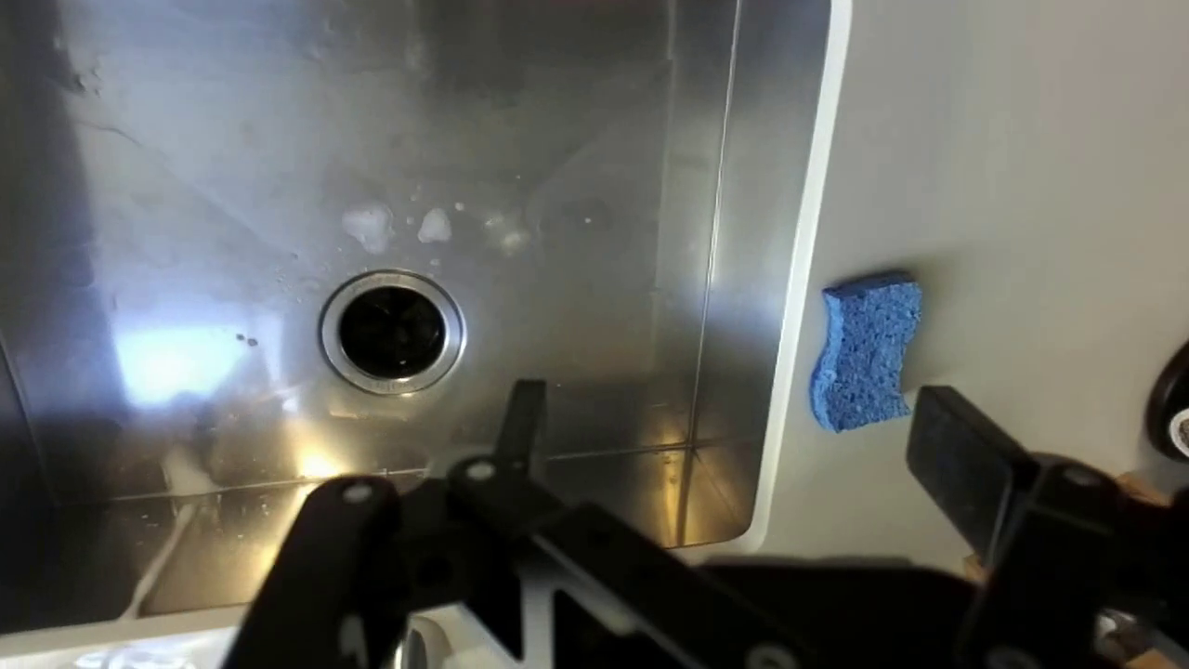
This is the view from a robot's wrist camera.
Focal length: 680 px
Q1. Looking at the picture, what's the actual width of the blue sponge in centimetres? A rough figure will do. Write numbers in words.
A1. six centimetres

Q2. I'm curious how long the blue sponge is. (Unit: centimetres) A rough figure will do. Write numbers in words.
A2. eleven centimetres

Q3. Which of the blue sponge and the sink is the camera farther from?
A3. the sink

